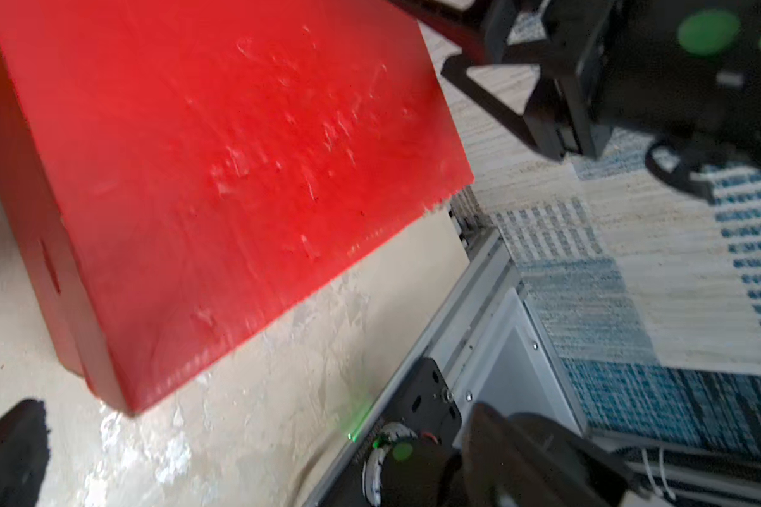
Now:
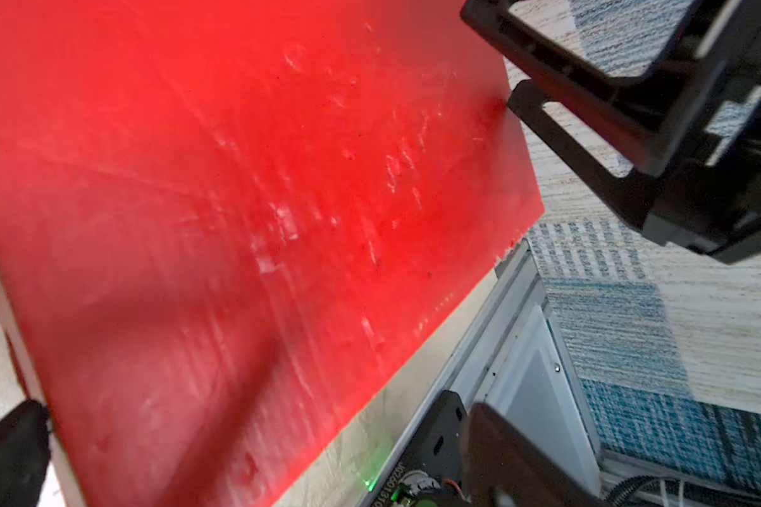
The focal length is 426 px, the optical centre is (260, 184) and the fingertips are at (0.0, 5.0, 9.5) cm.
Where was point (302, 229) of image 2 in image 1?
[252, 167]
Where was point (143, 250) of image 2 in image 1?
[134, 165]
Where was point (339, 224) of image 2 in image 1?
[283, 167]
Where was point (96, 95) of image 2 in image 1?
[105, 69]
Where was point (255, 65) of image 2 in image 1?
[217, 52]
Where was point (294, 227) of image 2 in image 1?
[245, 165]
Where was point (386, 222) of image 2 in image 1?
[323, 171]
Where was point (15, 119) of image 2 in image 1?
[55, 80]
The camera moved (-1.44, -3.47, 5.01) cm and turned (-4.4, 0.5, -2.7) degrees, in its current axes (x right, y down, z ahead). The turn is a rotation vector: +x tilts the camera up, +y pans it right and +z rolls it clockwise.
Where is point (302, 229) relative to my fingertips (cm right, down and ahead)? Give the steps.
Same point in image 1: (252, 167)
Lens distortion: small
With the camera's turn undone = (252, 167) rotated by (4.4, -0.5, 2.7) degrees = (250, 134)
Parallax in y = 134 - 229 = -95 px
Pixels from centre = 134 - 184 = -50 px
Depth = (focal length * move down - pixels from centre * move ahead) / parallax = (426 * (-3.47) - (-50) * 5.01) / (-95) = (-1478.22 - (-250.5)) / (-95) = -1227.72 / (-95) = 12.9 cm
Right of the camera = (x - centre x) * depth / focal length = (302 - 260) * 12.9 / 426 = 1.3 cm
Down from the camera = (y - centre y) * depth / focal length = (229 - 184) * 12.9 / 426 = 1.4 cm
From the fingertips = (right, down, depth) - fingertips = (1.3, 1.4, 12.9) - (0.0, 5.0, 9.5) = (1.3, -3.6, 3.4) cm
Would closing now pinch that exact spot? no
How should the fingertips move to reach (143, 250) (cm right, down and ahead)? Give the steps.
Same point in image 1: (134, 165)
Lens distortion: small
With the camera's turn undone = (134, 165) rotated by (4.4, -0.5, 2.7) degrees = (131, 126)
Parallax in y = 126 - 250 = -124 px
Pixels from centre = 126 - 184 = -58 px
Depth = (focal length * move down - pixels from centre * move ahead) / parallax = (426 * (-3.47) - (-58) * 5.01) / (-124) = (-1478.22 - (-290.58)) / (-124) = -1187.64 / (-124) = 9.6 cm
Right of the camera = (x - centre x) * depth / focal length = (143 - 260) * 9.6 / 426 = -2.6 cm
Down from the camera = (y - centre y) * depth / focal length = (250 - 184) * 9.6 / 426 = 1.5 cm
From the fingertips = (right, down, depth) - fingertips = (-2.6, 1.5, 9.6) - (0.0, 5.0, 9.5) = (-2.6, -3.5, 0.1) cm
Would closing now pinch that exact spot? no
